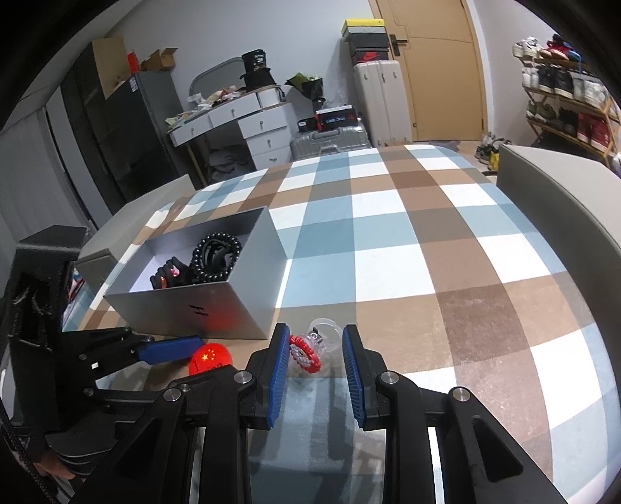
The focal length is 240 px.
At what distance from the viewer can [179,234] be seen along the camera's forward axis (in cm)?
23.5

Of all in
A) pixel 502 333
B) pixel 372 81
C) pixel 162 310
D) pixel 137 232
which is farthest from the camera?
pixel 372 81

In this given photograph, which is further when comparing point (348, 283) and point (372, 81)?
point (372, 81)

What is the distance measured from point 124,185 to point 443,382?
109.91 inches

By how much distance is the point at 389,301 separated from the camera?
177 millimetres

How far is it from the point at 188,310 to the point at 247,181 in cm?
41.0

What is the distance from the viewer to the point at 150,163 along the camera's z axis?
157.5 cm

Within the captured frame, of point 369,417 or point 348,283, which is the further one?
point 348,283

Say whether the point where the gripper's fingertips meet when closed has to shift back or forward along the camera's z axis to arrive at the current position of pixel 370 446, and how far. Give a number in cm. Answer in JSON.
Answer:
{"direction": "back", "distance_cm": 2.4}

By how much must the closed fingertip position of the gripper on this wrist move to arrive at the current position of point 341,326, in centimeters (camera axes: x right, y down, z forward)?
(1.7, 0.5, 4.3)

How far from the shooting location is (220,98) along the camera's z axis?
4.453 feet

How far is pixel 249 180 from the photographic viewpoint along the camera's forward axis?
49.9 cm

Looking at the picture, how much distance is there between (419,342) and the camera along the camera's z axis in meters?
0.146

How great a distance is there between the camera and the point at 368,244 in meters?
0.233

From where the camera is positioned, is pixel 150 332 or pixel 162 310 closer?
pixel 162 310

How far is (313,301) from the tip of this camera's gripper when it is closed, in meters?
0.068

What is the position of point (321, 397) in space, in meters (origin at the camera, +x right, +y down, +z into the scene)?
(0.003, 0.081, 0.135)

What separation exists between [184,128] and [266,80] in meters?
0.727

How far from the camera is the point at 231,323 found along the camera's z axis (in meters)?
0.168

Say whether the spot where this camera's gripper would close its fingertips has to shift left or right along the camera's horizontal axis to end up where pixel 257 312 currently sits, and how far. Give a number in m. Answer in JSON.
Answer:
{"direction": "left", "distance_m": 0.045}

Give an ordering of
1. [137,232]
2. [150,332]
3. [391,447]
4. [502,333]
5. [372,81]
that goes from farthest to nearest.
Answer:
[372,81] > [137,232] > [150,332] > [502,333] > [391,447]

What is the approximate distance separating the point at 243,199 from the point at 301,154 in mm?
1091

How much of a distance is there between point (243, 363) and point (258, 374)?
95mm

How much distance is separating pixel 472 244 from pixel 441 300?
0.269 feet

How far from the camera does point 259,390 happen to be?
0.072 metres

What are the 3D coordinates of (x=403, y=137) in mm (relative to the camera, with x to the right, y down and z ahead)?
(581, -890, 1362)

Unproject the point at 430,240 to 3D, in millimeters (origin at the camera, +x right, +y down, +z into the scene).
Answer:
(111, -28, 215)
